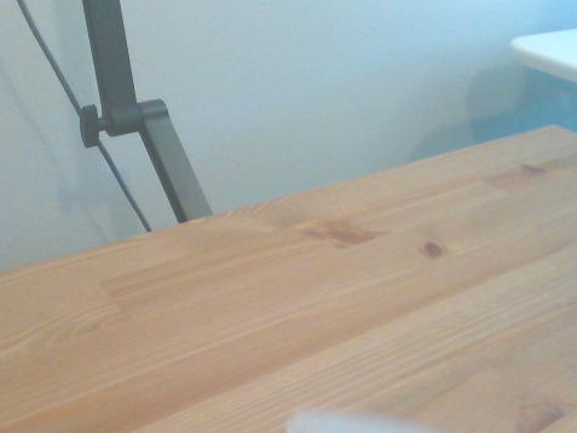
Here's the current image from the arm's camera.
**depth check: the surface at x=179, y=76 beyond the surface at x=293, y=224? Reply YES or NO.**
YES

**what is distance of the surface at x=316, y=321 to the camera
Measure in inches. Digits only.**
17.3

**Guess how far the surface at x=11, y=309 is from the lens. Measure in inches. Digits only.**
16.8

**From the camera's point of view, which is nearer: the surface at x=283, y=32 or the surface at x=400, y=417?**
surface at x=400, y=417

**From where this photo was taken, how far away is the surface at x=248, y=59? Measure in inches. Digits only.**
36.5

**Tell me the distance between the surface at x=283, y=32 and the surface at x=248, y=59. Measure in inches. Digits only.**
2.3

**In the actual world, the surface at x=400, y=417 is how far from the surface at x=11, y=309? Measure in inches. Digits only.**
9.1

